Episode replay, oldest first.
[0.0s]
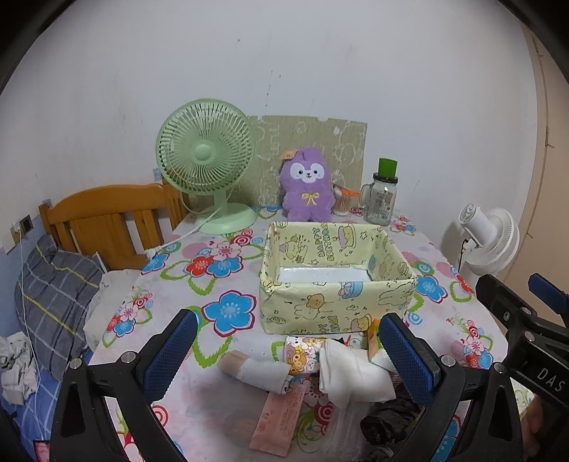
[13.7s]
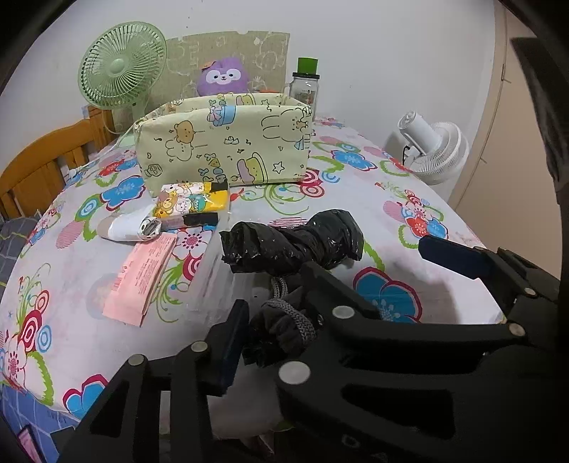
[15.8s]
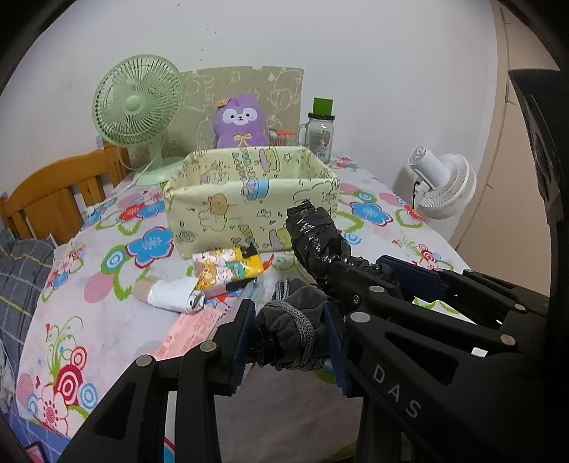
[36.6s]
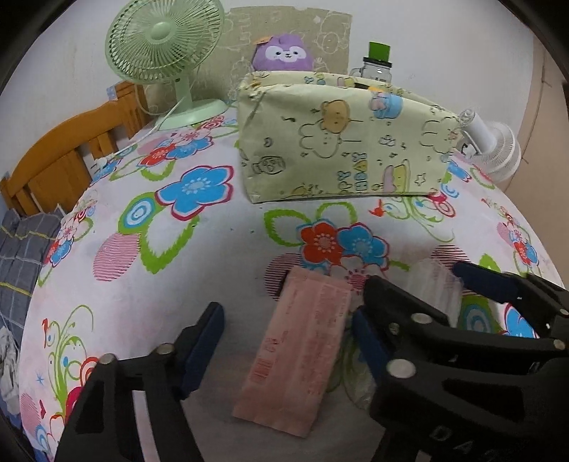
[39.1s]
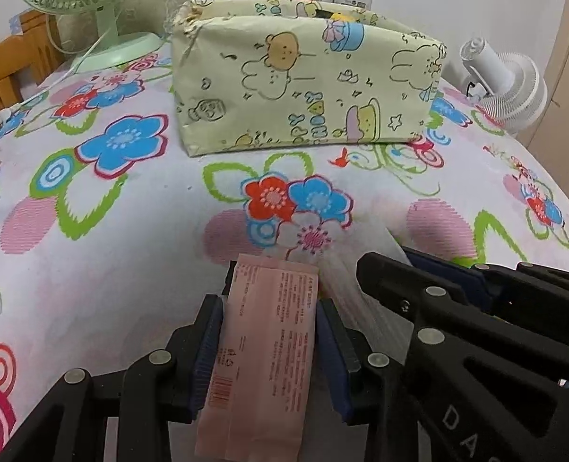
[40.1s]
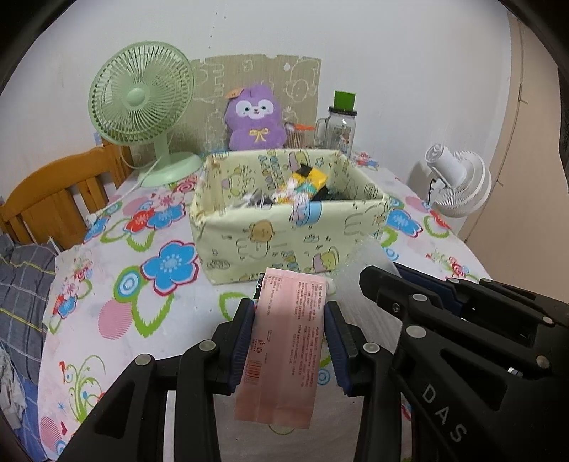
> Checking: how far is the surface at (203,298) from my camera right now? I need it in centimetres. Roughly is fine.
23
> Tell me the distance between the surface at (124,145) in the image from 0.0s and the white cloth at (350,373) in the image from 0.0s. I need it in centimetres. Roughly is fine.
86
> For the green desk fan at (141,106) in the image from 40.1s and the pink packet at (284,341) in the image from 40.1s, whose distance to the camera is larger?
green desk fan
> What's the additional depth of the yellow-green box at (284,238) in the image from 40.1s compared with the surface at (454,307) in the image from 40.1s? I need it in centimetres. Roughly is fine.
11
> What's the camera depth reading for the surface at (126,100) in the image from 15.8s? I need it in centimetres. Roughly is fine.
27
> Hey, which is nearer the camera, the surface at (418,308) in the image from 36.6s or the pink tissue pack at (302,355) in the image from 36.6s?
surface at (418,308) in the image from 36.6s
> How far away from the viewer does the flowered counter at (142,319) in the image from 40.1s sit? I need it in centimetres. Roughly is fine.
20
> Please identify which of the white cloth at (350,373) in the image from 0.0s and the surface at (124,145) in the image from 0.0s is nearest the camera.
white cloth at (350,373) in the image from 0.0s
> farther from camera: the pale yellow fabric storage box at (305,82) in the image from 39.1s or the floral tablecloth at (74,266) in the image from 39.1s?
pale yellow fabric storage box
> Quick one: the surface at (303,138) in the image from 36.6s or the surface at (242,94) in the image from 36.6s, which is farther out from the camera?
surface at (303,138) in the image from 36.6s
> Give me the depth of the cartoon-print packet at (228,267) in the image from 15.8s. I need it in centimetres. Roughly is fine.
22
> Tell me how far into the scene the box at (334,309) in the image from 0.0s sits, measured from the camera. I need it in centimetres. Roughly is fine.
25
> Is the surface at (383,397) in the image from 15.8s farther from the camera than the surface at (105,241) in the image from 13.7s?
no
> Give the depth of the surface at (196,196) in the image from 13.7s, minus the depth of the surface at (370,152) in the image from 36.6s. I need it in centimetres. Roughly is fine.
4
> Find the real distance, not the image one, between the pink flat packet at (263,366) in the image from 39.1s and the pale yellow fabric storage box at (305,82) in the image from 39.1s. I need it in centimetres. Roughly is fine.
16
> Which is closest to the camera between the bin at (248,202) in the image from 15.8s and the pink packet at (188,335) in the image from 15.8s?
pink packet
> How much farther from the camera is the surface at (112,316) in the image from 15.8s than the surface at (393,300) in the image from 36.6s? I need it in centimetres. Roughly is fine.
10
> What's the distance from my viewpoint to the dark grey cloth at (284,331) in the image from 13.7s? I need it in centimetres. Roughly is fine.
10
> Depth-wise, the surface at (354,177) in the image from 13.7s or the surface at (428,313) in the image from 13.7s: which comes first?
surface at (428,313) in the image from 13.7s
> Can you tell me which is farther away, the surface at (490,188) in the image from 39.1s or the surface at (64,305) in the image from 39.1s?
surface at (490,188) in the image from 39.1s
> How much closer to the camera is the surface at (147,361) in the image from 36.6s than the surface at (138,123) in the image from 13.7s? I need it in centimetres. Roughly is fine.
9
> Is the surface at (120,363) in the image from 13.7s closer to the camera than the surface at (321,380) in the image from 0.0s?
yes
